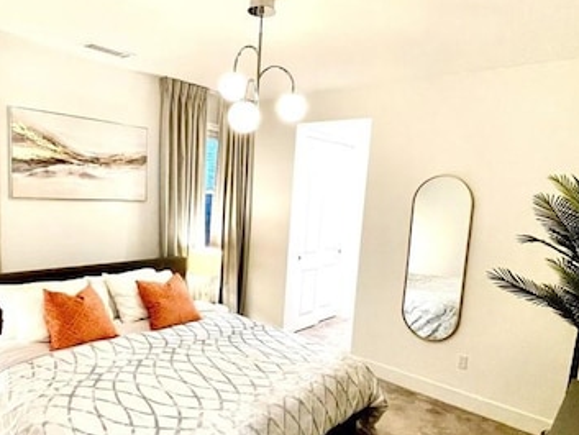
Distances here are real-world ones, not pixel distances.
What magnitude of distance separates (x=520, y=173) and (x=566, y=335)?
112cm

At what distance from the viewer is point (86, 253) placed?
334 cm

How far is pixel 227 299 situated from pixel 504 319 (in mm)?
2612

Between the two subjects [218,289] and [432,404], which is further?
[218,289]

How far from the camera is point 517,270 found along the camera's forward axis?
2.99 m

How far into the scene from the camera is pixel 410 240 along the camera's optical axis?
346 centimetres

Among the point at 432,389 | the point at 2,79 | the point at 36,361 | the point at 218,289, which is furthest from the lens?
the point at 218,289

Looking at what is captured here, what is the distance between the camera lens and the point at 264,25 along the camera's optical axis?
247 centimetres

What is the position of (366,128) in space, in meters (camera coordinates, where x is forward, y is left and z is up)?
(4.53, -0.80, 0.92)

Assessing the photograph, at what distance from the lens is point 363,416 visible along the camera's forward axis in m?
2.66

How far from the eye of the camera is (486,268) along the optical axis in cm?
312

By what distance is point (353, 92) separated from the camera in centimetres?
377

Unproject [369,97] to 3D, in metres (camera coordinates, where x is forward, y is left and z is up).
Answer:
(3.67, -0.67, 1.01)

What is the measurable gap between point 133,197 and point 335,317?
3074mm

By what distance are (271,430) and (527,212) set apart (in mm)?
2272

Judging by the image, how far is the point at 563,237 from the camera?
7.78ft

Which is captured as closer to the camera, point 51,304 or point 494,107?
point 51,304

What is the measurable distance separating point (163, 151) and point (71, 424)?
2.62m

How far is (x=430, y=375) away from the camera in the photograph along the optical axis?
11.0 ft

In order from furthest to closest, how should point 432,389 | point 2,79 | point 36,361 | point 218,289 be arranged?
point 218,289, point 432,389, point 2,79, point 36,361

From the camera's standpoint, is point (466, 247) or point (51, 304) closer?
point (51, 304)

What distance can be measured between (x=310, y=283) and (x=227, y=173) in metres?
1.60

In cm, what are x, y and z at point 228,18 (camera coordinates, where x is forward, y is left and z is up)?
(240, 36, 112)
